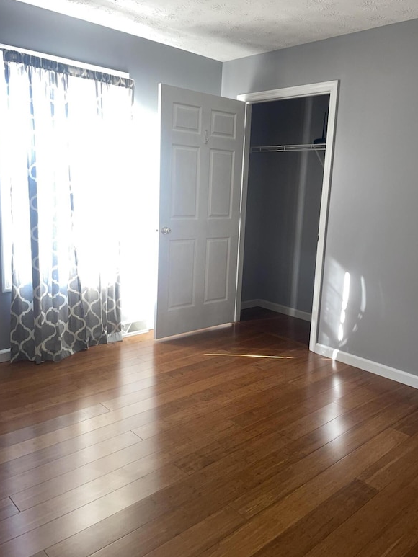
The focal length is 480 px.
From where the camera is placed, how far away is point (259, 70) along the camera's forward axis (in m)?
4.24

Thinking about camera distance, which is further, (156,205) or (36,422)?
(156,205)

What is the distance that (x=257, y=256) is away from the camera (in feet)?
17.6

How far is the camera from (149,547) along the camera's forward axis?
1.85 metres

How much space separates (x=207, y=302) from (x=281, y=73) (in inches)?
83.5

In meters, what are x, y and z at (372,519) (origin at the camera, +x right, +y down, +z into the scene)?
(0.71, 1.04, 2.05)

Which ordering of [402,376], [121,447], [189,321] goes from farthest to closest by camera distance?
[189,321] → [402,376] → [121,447]

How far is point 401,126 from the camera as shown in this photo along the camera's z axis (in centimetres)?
331

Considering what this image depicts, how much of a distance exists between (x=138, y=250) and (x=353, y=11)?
246 cm

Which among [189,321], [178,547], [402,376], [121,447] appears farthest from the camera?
[189,321]

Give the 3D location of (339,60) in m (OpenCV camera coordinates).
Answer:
(1.00, -1.68, 3.62)

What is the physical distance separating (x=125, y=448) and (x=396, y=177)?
2.55m

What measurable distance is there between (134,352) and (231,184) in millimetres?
1760

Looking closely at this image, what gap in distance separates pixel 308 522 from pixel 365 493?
1.18 ft

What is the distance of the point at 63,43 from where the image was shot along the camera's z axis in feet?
11.3

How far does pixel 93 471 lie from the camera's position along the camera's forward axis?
231 centimetres

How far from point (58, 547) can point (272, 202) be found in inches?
159

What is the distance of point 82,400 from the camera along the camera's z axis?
301 centimetres

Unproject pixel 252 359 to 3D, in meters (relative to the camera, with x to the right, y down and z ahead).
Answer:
(0.35, 0.65, 3.81)

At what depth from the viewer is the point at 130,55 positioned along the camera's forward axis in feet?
12.6

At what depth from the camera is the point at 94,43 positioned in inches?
142

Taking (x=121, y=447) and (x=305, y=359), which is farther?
(x=305, y=359)

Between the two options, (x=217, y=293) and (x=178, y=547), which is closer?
(x=178, y=547)
